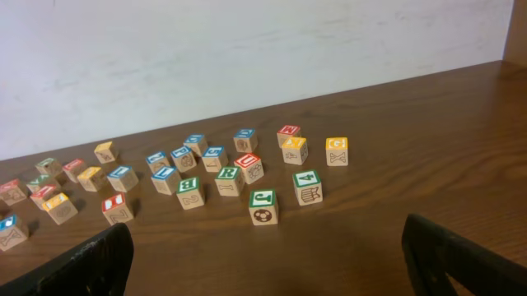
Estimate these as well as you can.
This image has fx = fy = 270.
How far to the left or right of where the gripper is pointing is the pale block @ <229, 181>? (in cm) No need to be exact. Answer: 4 left
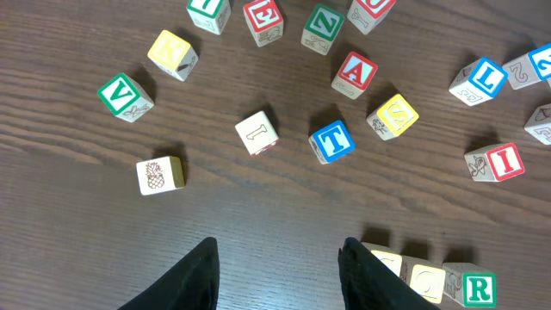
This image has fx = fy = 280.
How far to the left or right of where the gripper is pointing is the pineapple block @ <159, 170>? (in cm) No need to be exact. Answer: 10 left
